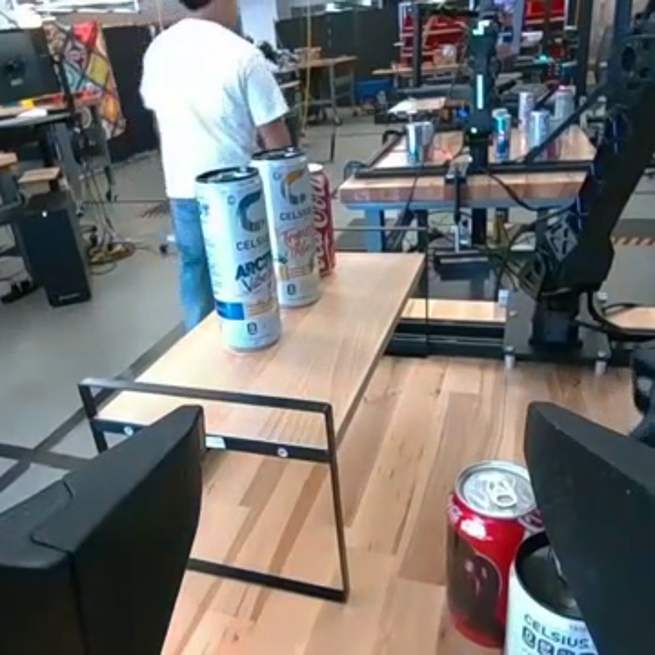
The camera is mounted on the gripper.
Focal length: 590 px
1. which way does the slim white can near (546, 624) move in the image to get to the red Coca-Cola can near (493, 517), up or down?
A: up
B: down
A
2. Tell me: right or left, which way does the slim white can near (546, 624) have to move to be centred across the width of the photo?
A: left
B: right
A
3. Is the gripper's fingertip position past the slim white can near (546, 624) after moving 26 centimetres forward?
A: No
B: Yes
B
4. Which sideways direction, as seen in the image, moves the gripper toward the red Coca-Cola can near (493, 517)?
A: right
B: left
A
